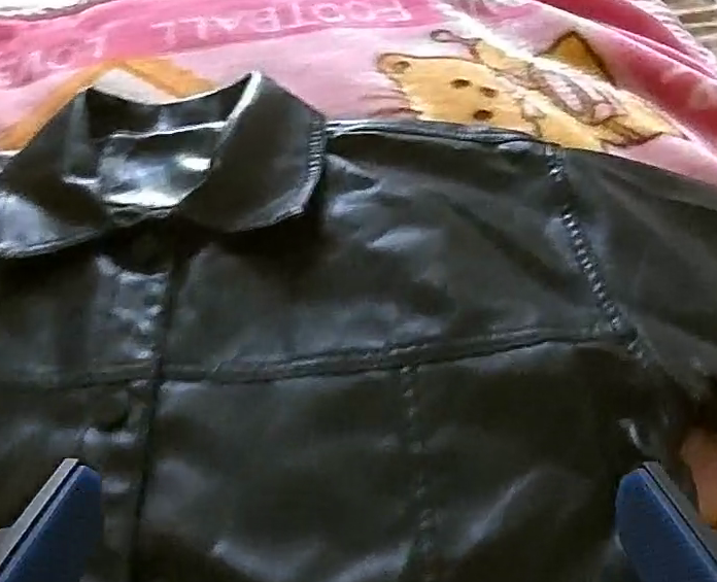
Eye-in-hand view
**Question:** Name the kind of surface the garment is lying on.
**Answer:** A pink printed blanket

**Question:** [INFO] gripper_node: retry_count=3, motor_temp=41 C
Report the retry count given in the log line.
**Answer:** 3

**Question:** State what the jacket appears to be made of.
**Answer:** Leather or faux leather

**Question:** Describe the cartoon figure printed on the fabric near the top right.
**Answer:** A yellow-orange cartoon animal

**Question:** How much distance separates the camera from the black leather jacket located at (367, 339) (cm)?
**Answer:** around 25.7 centimetres

